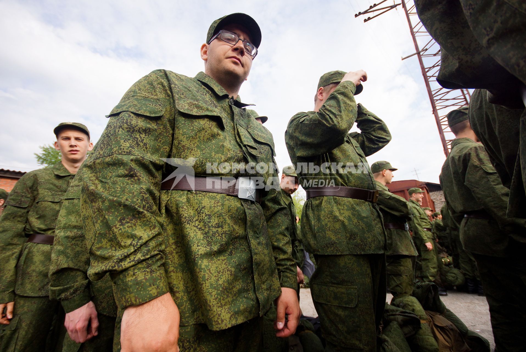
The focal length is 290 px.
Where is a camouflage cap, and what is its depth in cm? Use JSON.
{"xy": [237, 20], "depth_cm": 112.1}
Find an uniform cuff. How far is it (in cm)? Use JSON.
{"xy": [140, 289], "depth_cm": 61.4}
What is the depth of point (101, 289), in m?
1.104
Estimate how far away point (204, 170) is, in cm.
80.1
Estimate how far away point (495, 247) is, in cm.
140.7
